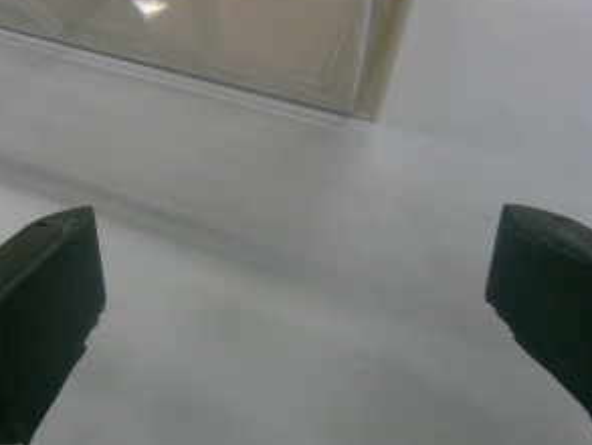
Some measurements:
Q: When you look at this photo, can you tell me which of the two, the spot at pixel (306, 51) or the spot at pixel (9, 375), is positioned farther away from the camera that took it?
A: The spot at pixel (306, 51).
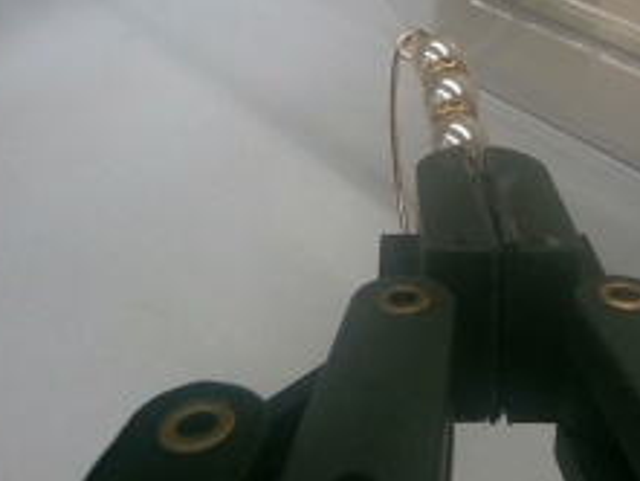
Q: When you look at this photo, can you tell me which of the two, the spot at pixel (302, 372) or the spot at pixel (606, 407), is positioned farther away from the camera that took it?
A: The spot at pixel (302, 372).
